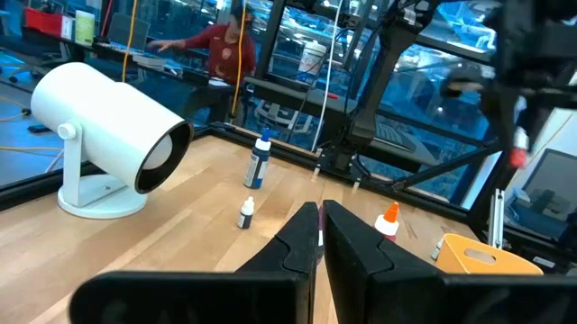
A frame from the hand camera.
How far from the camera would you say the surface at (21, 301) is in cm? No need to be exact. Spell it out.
twenty-four centimetres
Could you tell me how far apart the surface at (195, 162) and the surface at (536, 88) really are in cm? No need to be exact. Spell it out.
fifty-seven centimetres
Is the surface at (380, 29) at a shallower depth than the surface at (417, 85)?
yep
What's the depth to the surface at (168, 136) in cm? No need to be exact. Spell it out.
thirty-seven centimetres
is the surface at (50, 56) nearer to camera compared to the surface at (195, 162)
nope
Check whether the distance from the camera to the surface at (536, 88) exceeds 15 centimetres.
yep
